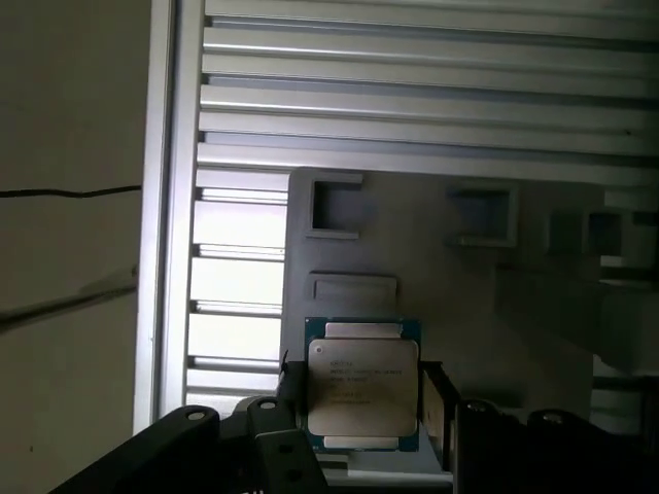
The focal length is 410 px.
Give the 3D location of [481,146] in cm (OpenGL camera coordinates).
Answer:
(10.5, 7.3, -28.2)

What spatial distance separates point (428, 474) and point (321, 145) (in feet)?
0.796

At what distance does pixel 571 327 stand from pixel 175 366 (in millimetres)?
247

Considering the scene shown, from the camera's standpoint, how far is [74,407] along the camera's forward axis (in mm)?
1119

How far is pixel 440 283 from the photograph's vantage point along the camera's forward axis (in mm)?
278

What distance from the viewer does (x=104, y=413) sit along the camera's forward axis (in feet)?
3.664

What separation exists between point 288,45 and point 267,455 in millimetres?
267

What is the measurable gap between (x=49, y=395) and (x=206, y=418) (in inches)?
51.65

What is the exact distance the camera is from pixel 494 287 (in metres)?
0.277

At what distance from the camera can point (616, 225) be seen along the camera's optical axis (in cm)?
24.2

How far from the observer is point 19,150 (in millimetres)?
1086

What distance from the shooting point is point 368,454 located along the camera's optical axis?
0.924ft

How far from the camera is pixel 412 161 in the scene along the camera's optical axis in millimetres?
280

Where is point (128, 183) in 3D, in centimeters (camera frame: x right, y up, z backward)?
(-54.6, 18.5, -109.2)

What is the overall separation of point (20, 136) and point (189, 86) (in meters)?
1.111

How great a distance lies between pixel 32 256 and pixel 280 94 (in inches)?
44.75

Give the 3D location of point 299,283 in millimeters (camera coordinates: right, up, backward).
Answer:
(-21, -21, -276)

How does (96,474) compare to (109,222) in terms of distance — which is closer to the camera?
(96,474)

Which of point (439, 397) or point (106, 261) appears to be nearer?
point (439, 397)

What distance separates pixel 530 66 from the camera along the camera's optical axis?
0.915ft

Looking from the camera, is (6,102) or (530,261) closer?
(530,261)

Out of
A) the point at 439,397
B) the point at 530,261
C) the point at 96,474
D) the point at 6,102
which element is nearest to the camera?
the point at 96,474

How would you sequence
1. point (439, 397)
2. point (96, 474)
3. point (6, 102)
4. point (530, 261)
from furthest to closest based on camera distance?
point (6, 102) > point (530, 261) > point (439, 397) > point (96, 474)
